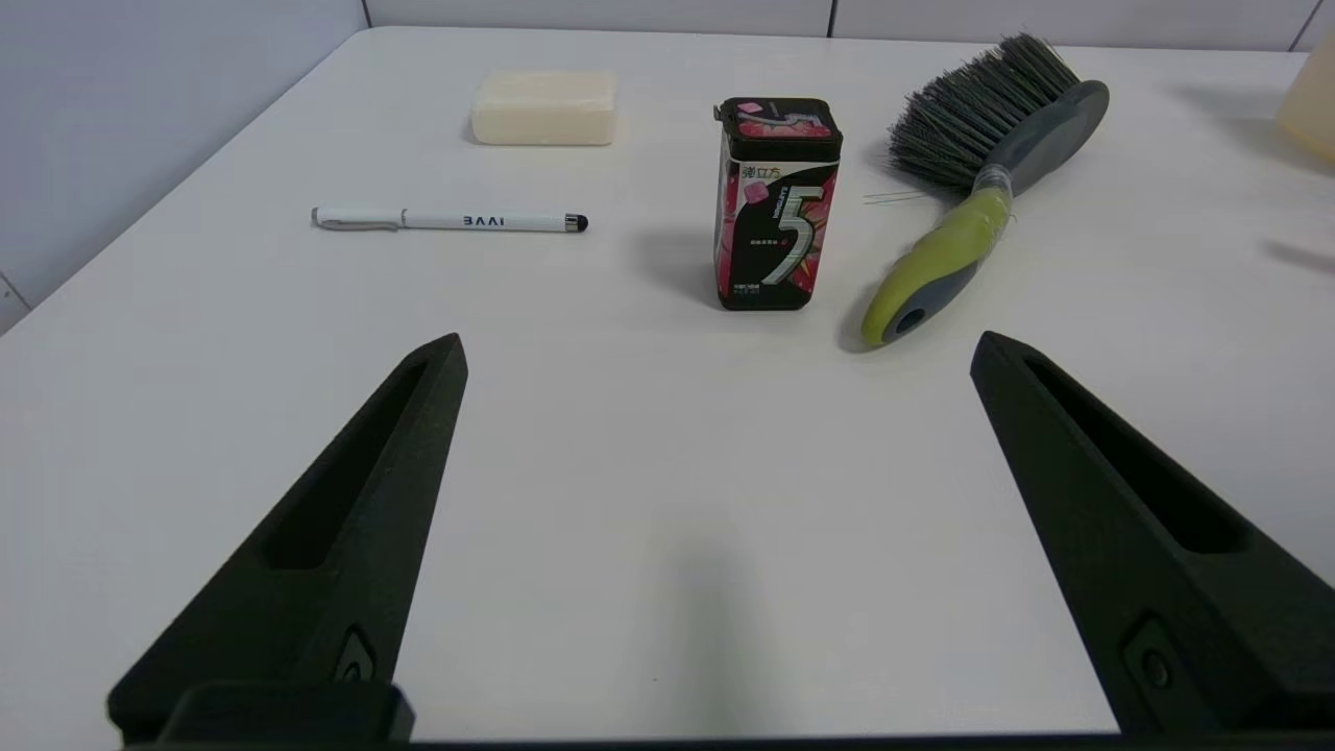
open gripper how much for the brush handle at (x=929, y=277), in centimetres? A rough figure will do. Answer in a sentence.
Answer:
To fit around the brush handle at (x=929, y=277), the fingers should spread 3 cm.
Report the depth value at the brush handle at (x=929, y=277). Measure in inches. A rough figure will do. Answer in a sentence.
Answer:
Looking through the camera, the brush handle at (x=929, y=277) is about 11 in away.
